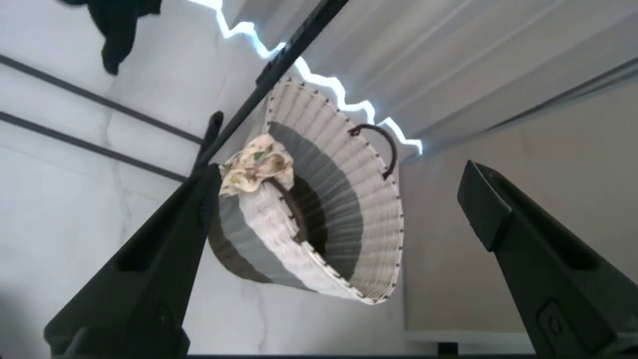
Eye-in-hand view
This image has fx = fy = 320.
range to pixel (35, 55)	827 mm
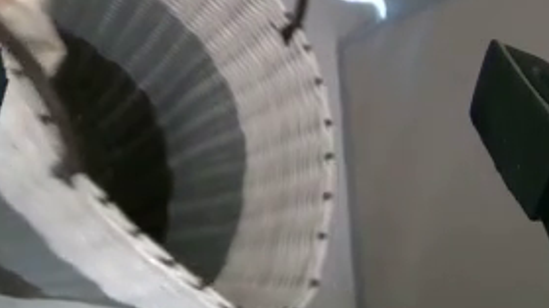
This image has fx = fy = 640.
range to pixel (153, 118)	861 mm
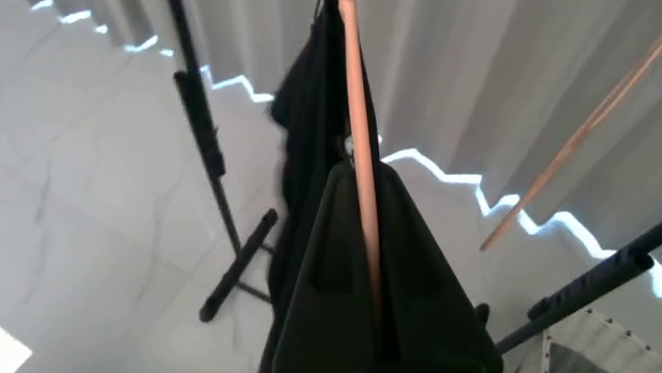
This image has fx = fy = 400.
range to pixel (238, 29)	1413 mm
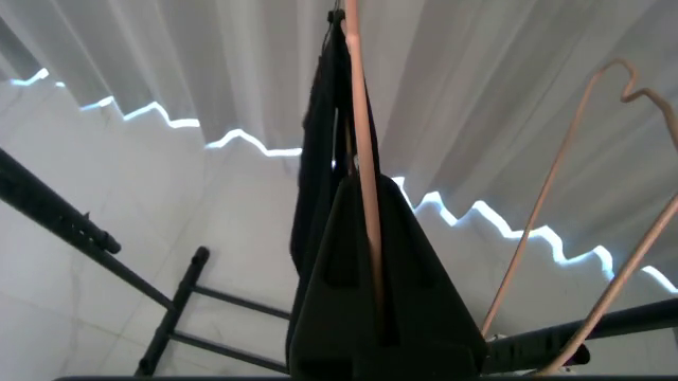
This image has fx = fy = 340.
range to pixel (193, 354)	978 mm
